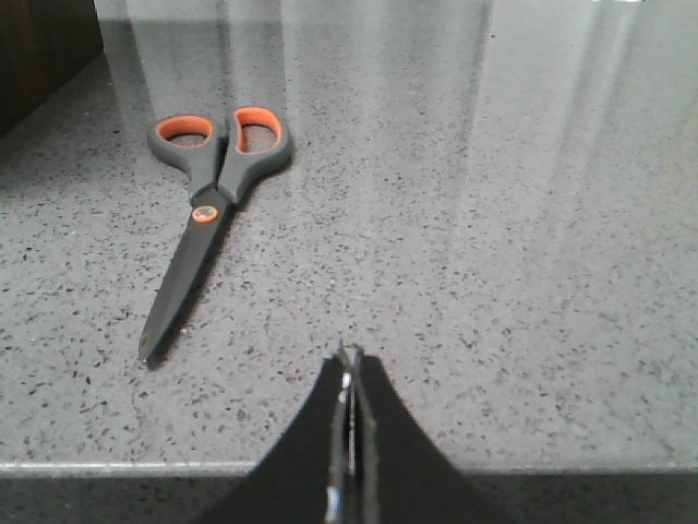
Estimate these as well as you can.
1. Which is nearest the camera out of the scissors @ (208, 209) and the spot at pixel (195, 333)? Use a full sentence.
Of the scissors @ (208, 209) and the spot at pixel (195, 333), the shallower in depth is the spot at pixel (195, 333).
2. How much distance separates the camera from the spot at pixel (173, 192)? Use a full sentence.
Relative to the camera, the spot at pixel (173, 192) sits at a depth of 22.7cm.
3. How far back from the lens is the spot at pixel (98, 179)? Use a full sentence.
The distance between the lens and the spot at pixel (98, 179) is 23.4cm.
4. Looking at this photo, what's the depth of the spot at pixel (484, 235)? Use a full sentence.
Seen from the camera, the spot at pixel (484, 235) lies at a depth of 21.0cm.
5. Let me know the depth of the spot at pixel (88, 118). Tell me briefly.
The camera depth at the spot at pixel (88, 118) is 28.0cm.
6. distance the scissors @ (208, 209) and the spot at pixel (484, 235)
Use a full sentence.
Between the scissors @ (208, 209) and the spot at pixel (484, 235), the distance is 10.7cm.
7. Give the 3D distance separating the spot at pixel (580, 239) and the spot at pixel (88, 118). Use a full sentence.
Going straight from the spot at pixel (580, 239) to the spot at pixel (88, 118) covers 24.5cm.
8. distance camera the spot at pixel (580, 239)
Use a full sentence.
In camera coordinates, the spot at pixel (580, 239) has a depth of 21.0cm.
